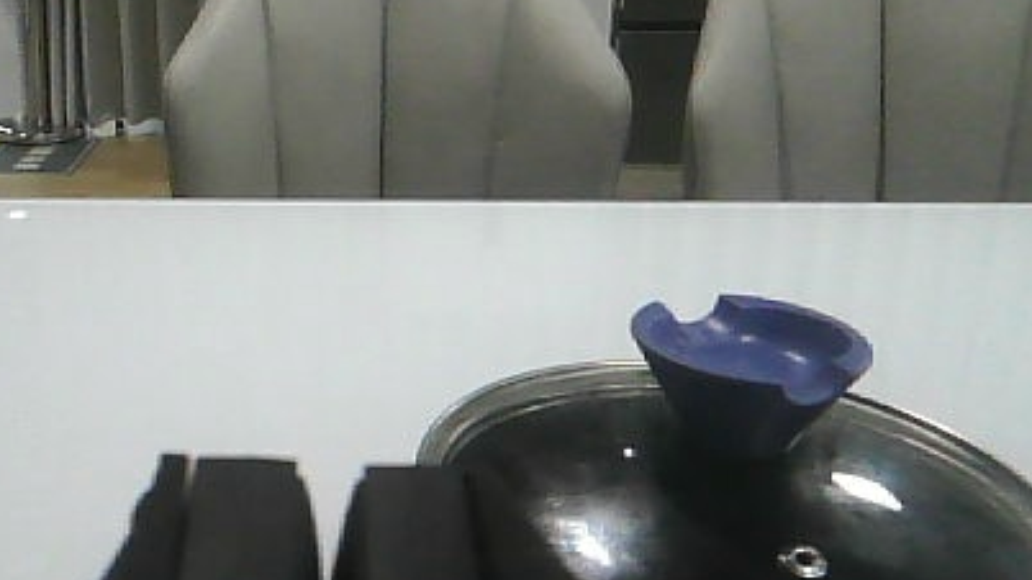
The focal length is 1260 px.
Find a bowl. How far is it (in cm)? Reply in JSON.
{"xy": [753, 370], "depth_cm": 33.3}
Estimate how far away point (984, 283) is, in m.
0.758
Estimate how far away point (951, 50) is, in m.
1.307
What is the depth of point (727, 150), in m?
1.234
